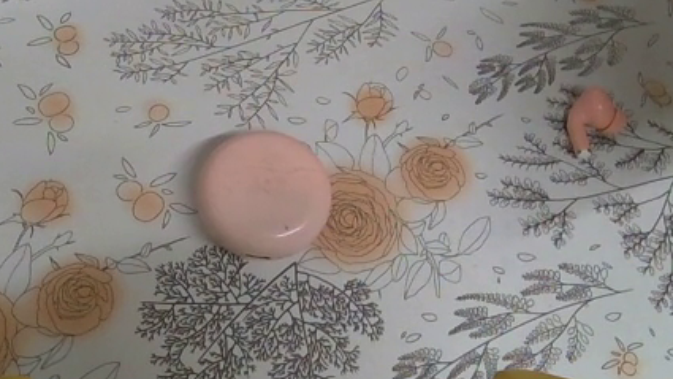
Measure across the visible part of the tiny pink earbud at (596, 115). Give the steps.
Physical size ~ 2.3 cm
Endpoints: (568, 134), (614, 103)
Size in pixels = sqrt((614 - 568)**2 + (134 - 103)**2) = 55 px
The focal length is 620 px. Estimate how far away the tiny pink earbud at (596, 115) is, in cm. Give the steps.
Distance = focal length * physical size / size in pixels = 620 * 2.3 / 55 = 25.9 cm
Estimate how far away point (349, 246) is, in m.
0.23
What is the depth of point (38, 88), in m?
0.26
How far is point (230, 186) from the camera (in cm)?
22.2
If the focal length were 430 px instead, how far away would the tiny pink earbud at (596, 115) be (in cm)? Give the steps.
Distance = focal length * physical size / size in pixels = 430 * 2.3 / 55 = 18.0 cm
